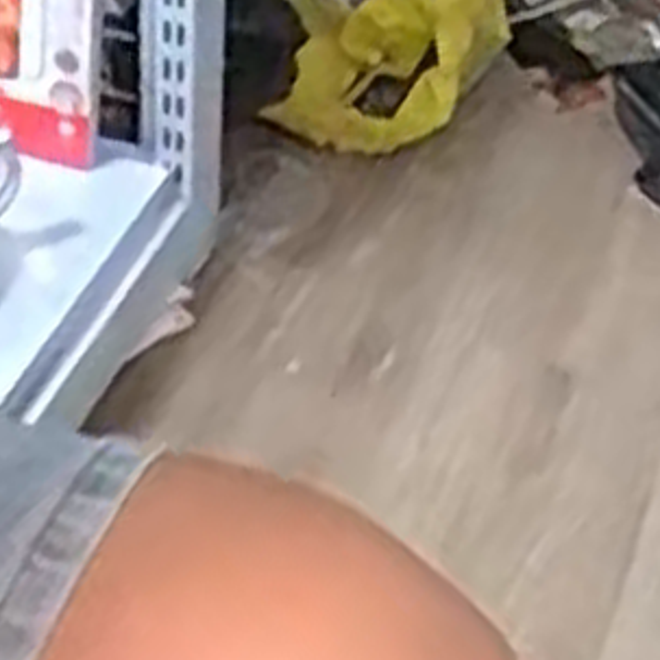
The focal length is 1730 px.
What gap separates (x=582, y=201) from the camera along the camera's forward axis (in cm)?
141.6

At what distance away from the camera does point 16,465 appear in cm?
43.4

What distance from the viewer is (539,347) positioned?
4.295 feet

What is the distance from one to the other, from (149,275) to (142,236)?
0.130 feet

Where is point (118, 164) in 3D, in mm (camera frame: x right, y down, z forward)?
(-152, -119, 1235)

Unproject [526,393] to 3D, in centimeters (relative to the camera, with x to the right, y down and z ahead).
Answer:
(13.9, 4.4, 126.8)

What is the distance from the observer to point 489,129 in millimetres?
1494

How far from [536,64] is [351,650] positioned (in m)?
1.21

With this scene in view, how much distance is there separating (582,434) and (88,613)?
33.81 inches

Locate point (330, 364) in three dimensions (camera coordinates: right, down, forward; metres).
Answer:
(-0.001, 0.025, 1.254)

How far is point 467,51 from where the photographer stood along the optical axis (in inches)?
55.43

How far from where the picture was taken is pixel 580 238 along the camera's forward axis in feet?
4.57

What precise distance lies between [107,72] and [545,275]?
375 millimetres

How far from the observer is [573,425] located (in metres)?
1.24

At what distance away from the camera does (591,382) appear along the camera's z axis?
4.207ft

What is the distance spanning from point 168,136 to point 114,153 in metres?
0.06

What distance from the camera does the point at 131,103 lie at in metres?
1.26
